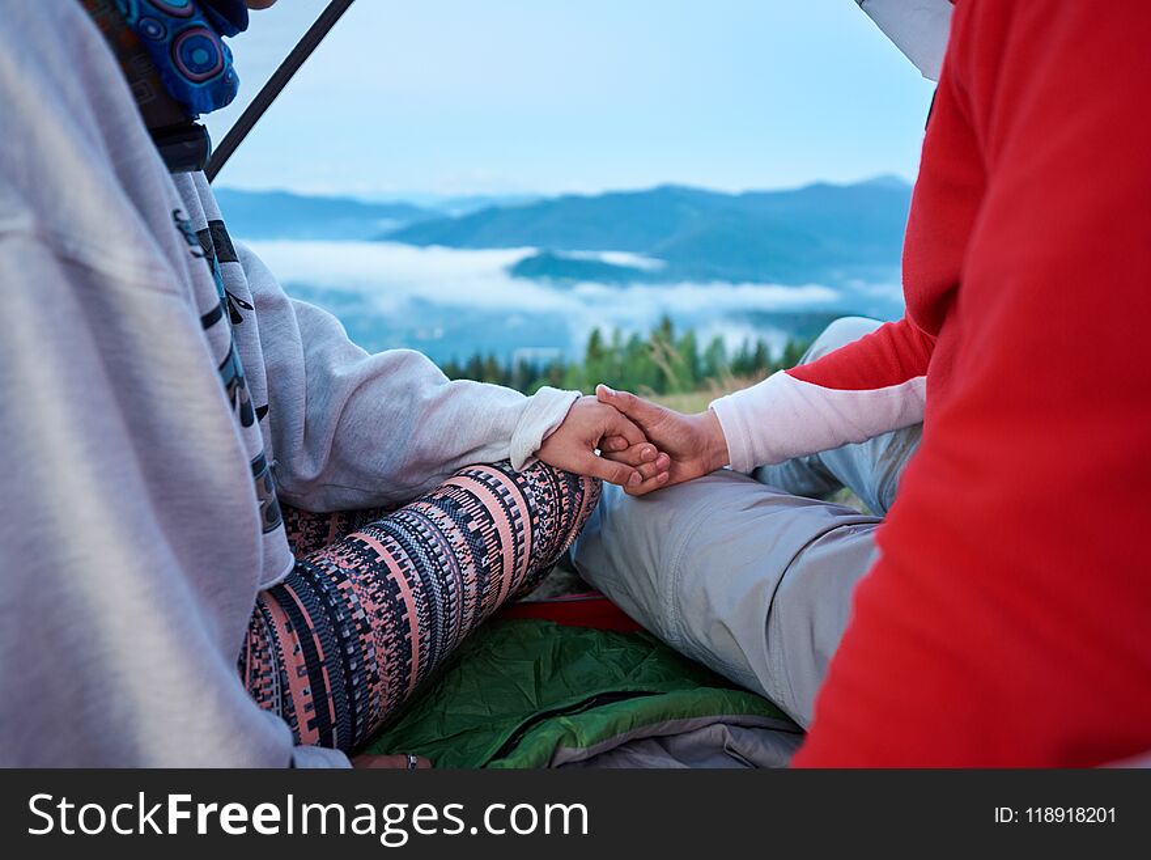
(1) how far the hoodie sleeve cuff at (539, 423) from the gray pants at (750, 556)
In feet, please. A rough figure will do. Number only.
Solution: 1
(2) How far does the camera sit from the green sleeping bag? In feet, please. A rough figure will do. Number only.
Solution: 5
